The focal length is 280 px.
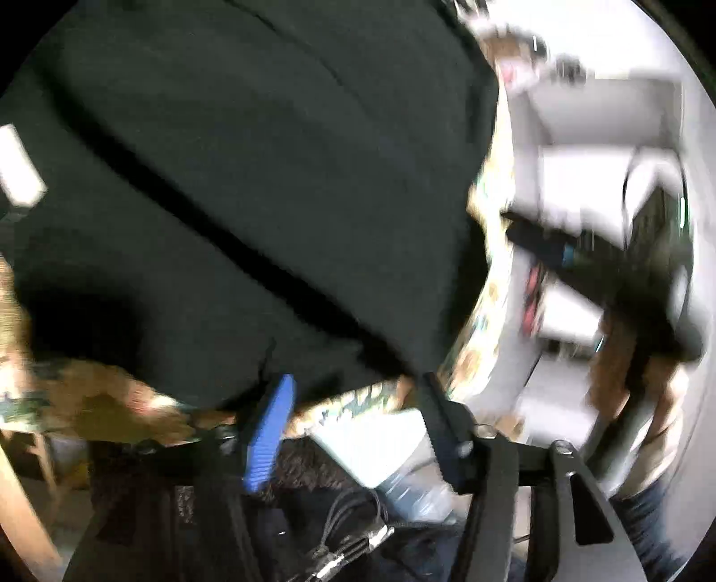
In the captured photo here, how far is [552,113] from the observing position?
2.191m

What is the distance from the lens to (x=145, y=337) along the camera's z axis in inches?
3.06

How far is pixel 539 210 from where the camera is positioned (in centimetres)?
236.3

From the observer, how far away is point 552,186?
2.287 meters

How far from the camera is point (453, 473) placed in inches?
2.70

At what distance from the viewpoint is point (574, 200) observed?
2.091 meters

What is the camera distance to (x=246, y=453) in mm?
64

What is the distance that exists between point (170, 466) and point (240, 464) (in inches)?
0.92

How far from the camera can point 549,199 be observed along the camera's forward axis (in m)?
2.336

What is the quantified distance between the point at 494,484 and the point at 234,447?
7.0 centimetres

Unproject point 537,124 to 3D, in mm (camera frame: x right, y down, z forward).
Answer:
(2294, -2268, 2339)

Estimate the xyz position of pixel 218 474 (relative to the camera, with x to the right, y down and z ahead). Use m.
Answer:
(-0.034, 0.043, 0.053)

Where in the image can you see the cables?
(354,537)
